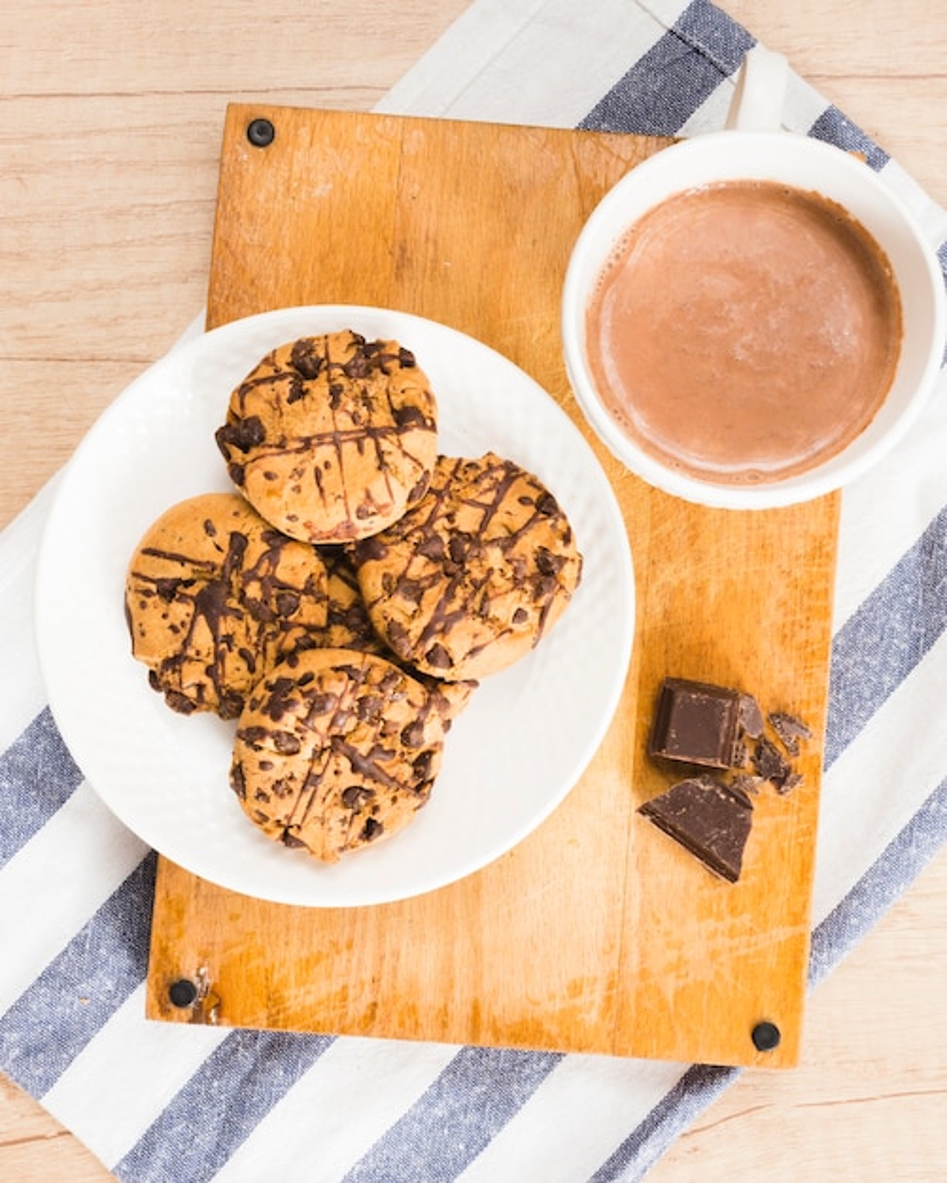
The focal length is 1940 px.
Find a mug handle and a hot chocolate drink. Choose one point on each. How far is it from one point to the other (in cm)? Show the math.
Mug handle: pixel (760, 93), depth ≈ 53.4 cm
Hot chocolate drink: pixel (745, 329), depth ≈ 54.9 cm
Offset across the image ≈ 6.3 cm
Depth offset = 54.9 - 53.4 = 1.5 cm
Total distance = √(offset across the image² + depth offset²) = √(6.3² + 1.5²) = 6.5 cm
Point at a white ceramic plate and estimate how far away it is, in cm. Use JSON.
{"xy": [195, 754], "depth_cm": 59.4}
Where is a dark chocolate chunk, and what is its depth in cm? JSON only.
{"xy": [705, 821], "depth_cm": 61.4}
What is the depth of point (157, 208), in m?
0.695
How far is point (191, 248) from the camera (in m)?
0.694
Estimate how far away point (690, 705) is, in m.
0.609
